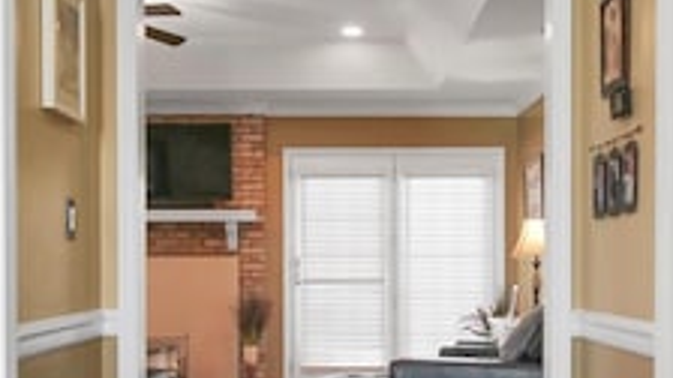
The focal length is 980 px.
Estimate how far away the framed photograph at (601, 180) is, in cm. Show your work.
Opposite edges: (601, 150), (600, 219)
Physical size: about 22.7 cm
Apparent size = sqrt((601 - 600)^2 + (219 - 150)^2) = 69 px
Distance = focal length * physical size / apparent size = 980 * 22.7 / 69 = 322.4 cm
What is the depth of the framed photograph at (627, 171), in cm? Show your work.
Opposite edges: (627, 137), (626, 214)
Physical size: about 22.6 cm
Apparent size = sqrt((627 - 626)^2 + (214 - 137)^2) = 77 px
Distance = focal length * physical size / apparent size = 980 * 22.6 / 77 = 287.6 cm
